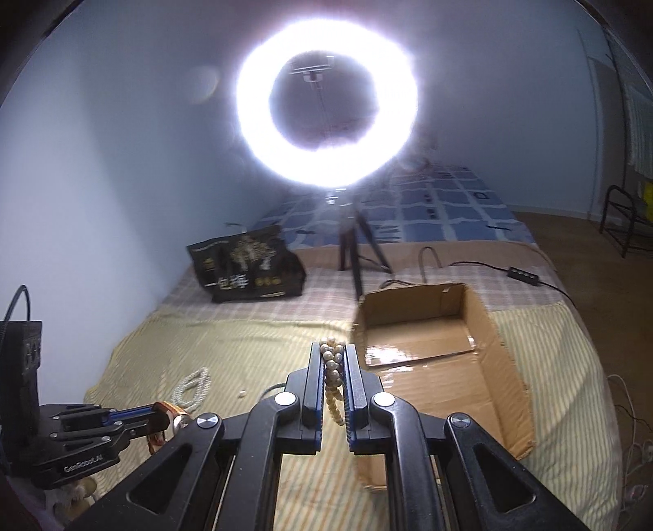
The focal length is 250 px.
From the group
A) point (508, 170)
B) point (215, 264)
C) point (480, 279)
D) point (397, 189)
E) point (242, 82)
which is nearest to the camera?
point (242, 82)

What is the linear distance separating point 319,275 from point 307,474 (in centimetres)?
39.6

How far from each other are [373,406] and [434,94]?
5.365ft

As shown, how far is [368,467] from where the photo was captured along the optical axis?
213mm

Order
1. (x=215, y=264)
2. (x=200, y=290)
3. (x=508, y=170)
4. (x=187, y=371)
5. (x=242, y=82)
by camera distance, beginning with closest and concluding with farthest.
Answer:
1. (x=242, y=82)
2. (x=187, y=371)
3. (x=215, y=264)
4. (x=200, y=290)
5. (x=508, y=170)

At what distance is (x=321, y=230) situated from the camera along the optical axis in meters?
0.763

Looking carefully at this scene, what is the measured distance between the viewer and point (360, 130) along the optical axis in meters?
0.317

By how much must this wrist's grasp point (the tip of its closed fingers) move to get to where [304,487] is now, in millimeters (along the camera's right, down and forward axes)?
(-28, 186, 79)

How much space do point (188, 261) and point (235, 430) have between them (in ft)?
2.532

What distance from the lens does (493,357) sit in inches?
9.78

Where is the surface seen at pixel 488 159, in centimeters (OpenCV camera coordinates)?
(101.6, -79.0, 121.3)

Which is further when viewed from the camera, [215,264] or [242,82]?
[215,264]

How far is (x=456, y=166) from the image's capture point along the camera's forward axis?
1.237 metres

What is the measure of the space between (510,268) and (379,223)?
16.99 inches

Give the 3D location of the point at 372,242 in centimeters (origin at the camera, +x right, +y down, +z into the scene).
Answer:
(8.2, -7.9, 46.7)

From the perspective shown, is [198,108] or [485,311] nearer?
[485,311]

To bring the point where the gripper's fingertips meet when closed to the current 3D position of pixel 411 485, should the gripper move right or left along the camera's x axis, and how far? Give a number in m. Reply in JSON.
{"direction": "right", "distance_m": 0.017}

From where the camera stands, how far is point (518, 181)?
3.999 feet

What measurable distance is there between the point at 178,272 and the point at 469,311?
29.41 inches

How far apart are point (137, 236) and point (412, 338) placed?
685 millimetres

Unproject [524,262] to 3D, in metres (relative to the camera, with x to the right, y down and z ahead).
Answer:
(0.426, -0.047, 0.425)

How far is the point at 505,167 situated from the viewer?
1.198m

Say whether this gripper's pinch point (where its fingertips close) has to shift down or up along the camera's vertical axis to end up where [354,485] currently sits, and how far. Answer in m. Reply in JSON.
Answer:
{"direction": "down", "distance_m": 0.176}

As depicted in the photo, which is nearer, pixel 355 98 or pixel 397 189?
pixel 355 98

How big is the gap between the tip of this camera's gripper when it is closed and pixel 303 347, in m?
0.265

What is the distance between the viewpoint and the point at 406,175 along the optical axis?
103.0 centimetres

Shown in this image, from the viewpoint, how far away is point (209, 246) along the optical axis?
1.559ft
